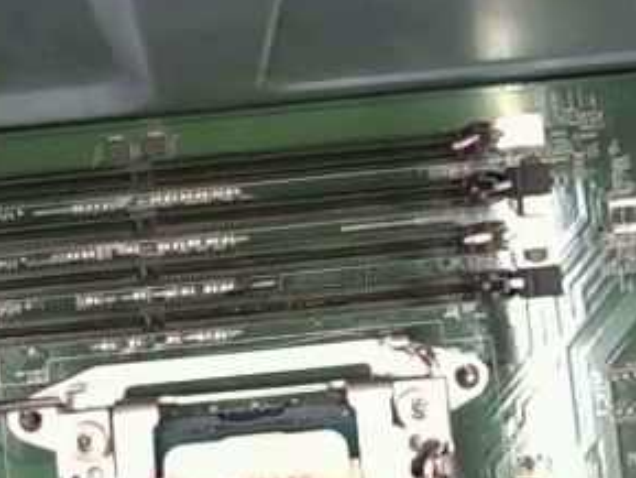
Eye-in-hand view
From the viewpoint of this photo, the point at (443, 468) is 18.7 cm away.
The point at (357, 25) sits 14.9 cm from the camera.
By my estimate, the point at (381, 236) is 19.2 cm from the camera.
